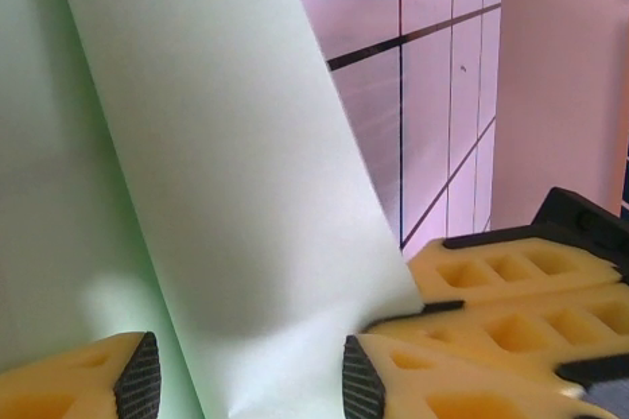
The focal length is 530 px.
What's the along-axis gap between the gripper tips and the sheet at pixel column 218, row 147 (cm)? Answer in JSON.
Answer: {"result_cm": 0.8}
